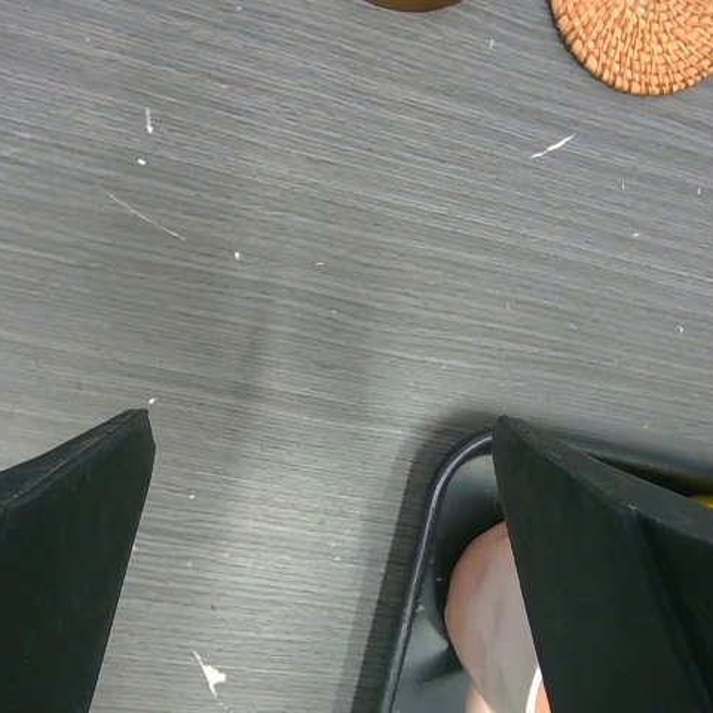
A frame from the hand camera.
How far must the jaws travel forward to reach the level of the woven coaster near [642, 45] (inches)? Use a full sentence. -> Only counting the approach direction, the woven coaster near [642, 45] is forward of the fingertip plane by 8.4 inches.
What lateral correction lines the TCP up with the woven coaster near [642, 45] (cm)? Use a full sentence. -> The left-right offset of the woven coaster near [642, 45] with respect to the end effector is 15.2 centimetres right.
